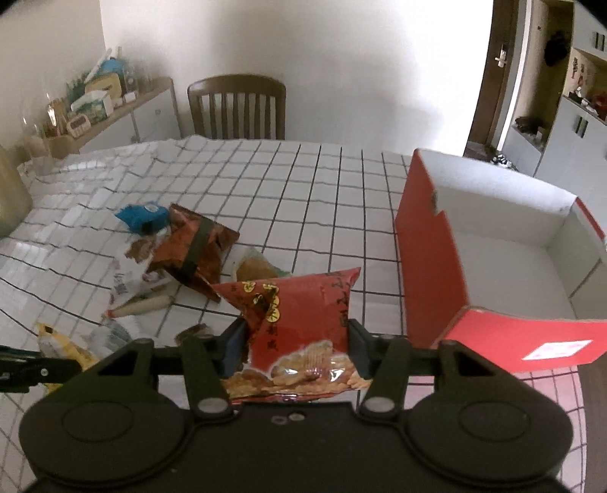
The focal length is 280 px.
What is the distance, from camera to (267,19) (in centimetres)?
74.8

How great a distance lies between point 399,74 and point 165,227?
1.00m

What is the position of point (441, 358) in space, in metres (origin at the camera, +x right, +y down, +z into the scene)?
(0.045, 0.031, 0.076)

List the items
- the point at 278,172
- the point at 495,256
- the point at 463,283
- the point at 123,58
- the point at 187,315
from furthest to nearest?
the point at 123,58
the point at 278,172
the point at 495,256
the point at 187,315
the point at 463,283

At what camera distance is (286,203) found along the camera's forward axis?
374mm

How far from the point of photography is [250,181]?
41.4 cm

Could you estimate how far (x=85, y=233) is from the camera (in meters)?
0.34

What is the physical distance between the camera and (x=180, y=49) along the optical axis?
2.753 feet

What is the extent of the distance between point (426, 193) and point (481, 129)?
295.1 centimetres

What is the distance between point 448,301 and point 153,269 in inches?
10.03

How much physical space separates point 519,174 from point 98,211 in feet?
2.01

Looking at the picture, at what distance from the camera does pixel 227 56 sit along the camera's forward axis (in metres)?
0.87

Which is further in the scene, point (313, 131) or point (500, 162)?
point (500, 162)

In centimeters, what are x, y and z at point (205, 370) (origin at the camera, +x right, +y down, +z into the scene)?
(-2.6, 3.2, 7.2)

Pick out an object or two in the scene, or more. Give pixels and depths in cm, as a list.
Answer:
- chair [237,106]: 100.7 cm
- open red box [429,258]: 21.2 cm
- red chip bag [304,300]: 13.7 cm

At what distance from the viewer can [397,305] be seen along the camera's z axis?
0.865 ft

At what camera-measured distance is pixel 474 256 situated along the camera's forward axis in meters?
0.30

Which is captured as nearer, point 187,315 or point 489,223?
point 187,315
